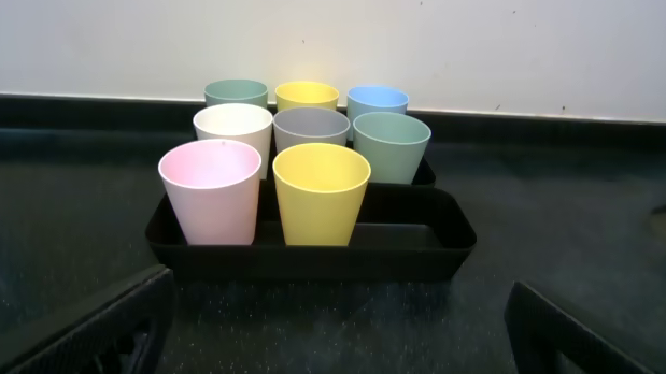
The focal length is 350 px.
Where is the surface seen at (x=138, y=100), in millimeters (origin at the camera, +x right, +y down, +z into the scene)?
(-258, -115, 452)

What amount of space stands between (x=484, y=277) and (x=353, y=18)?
0.32 m

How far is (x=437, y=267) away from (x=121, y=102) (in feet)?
1.43

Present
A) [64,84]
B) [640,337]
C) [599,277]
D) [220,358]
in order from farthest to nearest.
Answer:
1. [64,84]
2. [599,277]
3. [640,337]
4. [220,358]

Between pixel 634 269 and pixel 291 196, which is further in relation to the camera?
pixel 634 269

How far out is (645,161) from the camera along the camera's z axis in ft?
1.74

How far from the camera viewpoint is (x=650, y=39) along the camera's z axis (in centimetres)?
47.1

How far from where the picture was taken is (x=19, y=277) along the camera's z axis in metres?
0.27

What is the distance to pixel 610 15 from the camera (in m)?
0.45

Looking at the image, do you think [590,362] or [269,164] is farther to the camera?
[269,164]

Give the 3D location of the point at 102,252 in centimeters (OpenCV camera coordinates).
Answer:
(-19.9, 5.6, 29.4)

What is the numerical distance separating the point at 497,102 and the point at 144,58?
1.554ft

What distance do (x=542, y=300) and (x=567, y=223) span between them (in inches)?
14.57

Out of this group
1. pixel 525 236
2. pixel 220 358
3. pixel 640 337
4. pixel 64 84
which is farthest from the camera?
pixel 64 84

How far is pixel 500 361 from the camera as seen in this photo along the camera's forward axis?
0.791ft

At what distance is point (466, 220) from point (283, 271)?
161 mm

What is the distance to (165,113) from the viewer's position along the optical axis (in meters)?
0.46

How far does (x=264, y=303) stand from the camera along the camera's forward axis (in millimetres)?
265

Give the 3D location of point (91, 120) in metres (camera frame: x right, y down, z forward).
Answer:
(-0.326, -0.089, 0.458)

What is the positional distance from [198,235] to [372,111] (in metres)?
0.23

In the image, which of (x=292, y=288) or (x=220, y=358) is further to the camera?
(x=292, y=288)

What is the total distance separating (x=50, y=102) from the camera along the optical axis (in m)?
0.44

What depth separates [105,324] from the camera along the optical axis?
0.227ft
